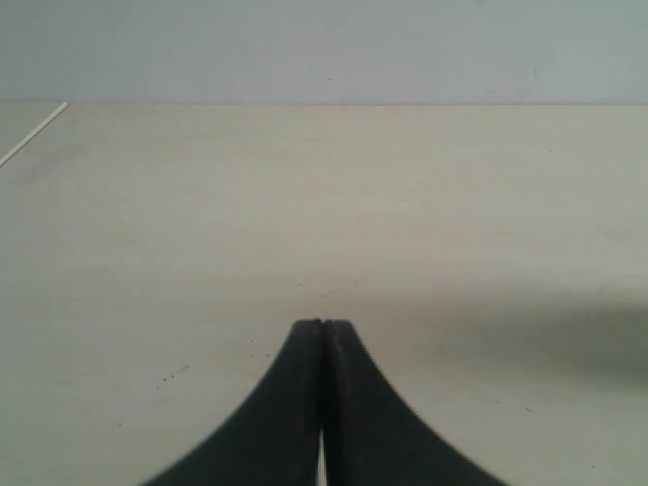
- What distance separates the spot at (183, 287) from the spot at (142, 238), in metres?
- ~0.08 m
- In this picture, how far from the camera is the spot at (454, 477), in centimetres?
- ~6 cm
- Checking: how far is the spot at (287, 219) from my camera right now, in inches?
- ~18 in
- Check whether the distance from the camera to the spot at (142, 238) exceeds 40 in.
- No
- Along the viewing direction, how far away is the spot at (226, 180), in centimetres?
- ~51 cm
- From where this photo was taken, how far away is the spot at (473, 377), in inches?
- ~13 in
